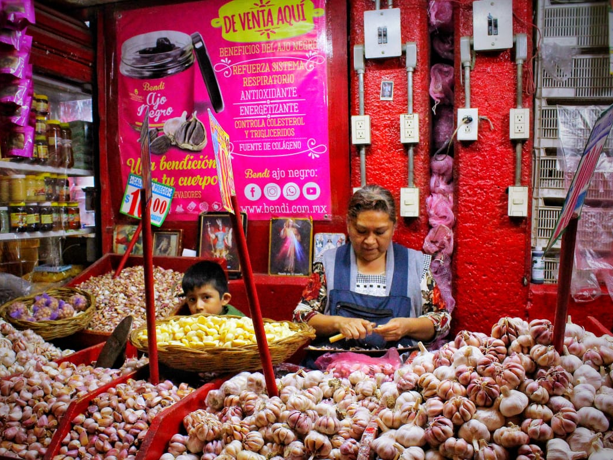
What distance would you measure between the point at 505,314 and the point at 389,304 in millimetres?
973

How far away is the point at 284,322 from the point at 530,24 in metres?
2.23

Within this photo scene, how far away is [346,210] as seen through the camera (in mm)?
3034

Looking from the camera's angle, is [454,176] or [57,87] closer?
[454,176]

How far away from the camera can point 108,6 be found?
341 centimetres

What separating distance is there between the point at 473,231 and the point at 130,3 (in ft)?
9.59

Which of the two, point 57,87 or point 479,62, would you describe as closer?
point 479,62

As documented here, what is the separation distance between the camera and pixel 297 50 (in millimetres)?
3029

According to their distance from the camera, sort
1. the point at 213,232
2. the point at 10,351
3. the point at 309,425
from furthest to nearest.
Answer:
the point at 213,232 > the point at 10,351 > the point at 309,425

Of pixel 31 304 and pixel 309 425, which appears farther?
pixel 31 304

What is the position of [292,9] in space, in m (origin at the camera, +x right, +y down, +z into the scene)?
(-0.09, -1.46, 3.01)

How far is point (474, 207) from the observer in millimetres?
2714

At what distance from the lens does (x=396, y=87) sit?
2786 millimetres

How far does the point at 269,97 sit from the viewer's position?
122 inches

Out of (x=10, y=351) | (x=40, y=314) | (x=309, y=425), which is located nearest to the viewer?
(x=309, y=425)

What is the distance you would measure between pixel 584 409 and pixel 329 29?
107 inches

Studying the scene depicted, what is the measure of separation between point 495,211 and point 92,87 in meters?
3.06

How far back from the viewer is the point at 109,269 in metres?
3.23

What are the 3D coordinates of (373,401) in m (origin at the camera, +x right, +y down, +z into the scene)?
(0.15, 0.37, 1.00)

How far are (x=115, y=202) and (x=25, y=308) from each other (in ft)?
4.67

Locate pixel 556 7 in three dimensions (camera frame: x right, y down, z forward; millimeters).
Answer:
(1403, -1251, 2569)

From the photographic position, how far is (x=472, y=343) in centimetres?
94

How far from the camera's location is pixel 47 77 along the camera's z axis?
10.4 ft
